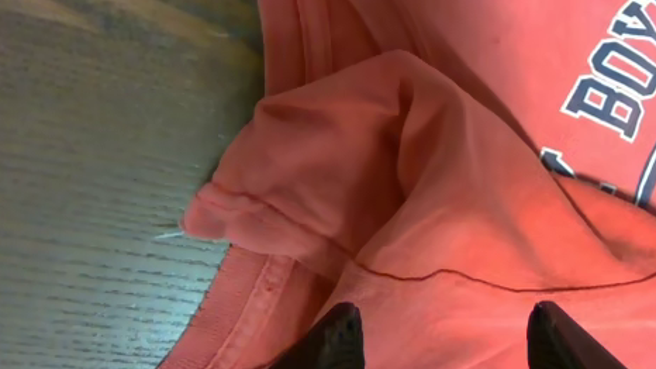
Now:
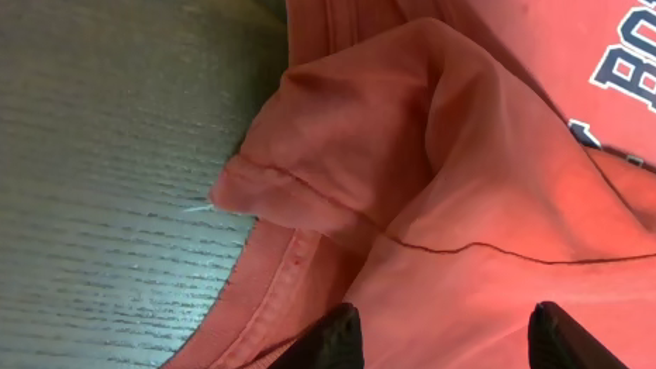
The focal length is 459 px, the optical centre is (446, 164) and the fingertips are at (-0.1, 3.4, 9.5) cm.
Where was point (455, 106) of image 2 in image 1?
[424, 135]
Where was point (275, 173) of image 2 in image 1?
[247, 201]
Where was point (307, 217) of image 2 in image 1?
[279, 243]
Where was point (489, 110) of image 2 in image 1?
[456, 140]
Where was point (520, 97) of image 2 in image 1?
[487, 128]
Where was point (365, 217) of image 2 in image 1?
[335, 243]
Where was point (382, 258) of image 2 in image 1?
[350, 285]
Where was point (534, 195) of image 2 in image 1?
[501, 222]
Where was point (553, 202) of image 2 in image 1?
[521, 229]
